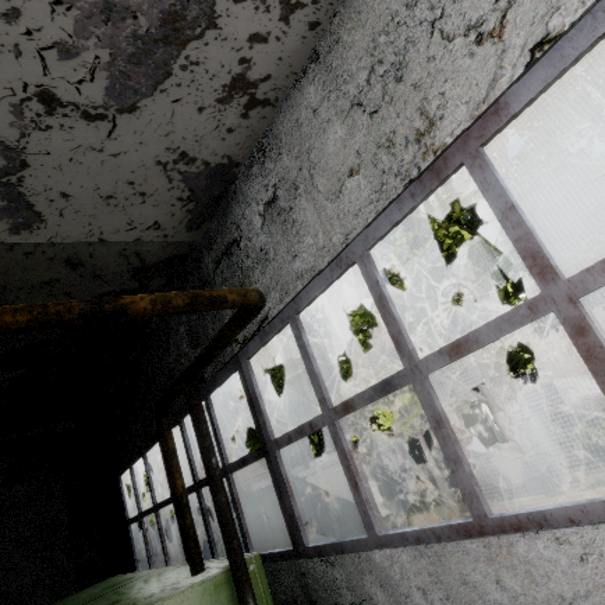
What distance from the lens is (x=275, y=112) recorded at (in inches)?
186

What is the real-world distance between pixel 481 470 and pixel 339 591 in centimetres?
1752

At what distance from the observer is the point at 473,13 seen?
2.83 meters

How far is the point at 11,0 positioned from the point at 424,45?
9.40 ft

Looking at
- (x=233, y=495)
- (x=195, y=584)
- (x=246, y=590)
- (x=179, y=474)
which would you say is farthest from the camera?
(x=233, y=495)

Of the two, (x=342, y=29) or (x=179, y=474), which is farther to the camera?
(x=179, y=474)

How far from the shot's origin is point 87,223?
534cm

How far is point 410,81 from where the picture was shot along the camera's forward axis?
3285 millimetres

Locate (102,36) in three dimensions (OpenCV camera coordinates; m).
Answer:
(-1.54, -2.06, 3.39)

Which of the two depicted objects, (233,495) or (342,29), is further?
(233,495)

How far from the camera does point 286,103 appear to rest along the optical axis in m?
4.55

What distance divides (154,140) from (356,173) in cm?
215

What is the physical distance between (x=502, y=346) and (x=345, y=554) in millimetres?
33711

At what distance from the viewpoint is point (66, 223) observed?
5.22 m

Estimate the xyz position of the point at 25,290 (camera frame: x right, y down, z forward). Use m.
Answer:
(-3.76, -0.19, 6.19)

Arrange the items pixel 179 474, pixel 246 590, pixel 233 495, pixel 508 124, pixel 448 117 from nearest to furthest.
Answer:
1. pixel 508 124
2. pixel 448 117
3. pixel 246 590
4. pixel 179 474
5. pixel 233 495

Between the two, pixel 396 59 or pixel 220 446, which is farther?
pixel 220 446

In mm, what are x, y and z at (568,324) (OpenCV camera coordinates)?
(1584, 120, 2620)

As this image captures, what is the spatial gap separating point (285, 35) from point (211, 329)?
156 inches

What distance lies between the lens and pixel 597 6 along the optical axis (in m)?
2.31

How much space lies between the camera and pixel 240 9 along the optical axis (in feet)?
11.6

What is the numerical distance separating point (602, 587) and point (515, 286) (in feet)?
14.8

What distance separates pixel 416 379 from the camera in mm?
3600
